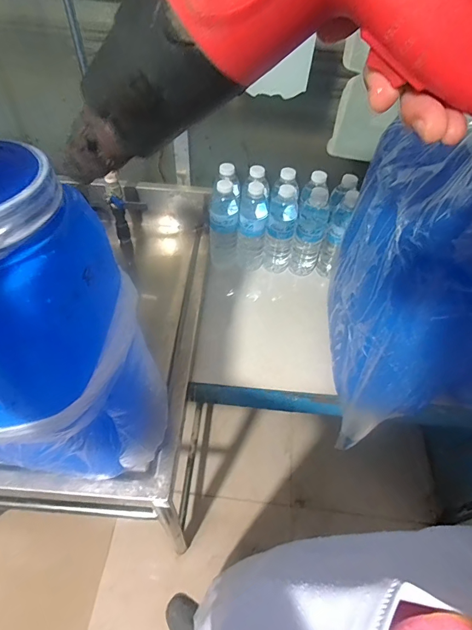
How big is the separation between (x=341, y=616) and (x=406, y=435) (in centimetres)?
137.5

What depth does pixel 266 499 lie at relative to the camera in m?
1.342

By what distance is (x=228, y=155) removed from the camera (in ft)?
2.591

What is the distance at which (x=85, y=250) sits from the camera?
0.316 m

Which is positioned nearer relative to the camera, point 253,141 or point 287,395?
point 287,395

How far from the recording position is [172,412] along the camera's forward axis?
593 millimetres

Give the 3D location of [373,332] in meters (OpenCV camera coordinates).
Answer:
(0.189, 0.024, 0.507)

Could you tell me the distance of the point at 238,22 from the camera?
0.492 feet

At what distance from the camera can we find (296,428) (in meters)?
1.437

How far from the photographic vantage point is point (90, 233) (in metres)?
0.325

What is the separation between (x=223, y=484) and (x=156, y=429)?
3.136ft

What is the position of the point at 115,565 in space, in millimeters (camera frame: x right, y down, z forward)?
(-411, 857, 1261)

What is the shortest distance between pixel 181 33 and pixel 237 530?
1401 mm

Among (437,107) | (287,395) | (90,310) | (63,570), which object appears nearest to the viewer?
(437,107)

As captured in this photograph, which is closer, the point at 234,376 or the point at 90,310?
the point at 90,310

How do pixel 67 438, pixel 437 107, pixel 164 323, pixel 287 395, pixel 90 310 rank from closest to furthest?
pixel 437 107
pixel 90 310
pixel 67 438
pixel 287 395
pixel 164 323

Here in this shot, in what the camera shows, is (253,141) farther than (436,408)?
Yes

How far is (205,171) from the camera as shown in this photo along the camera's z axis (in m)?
0.816

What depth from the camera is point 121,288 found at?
0.387 meters

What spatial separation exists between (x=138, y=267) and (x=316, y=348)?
1.537 ft

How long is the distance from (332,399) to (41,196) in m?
0.572

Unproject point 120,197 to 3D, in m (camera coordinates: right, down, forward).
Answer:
(-0.236, -0.239, 0.750)

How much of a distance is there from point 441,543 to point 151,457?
37.9cm
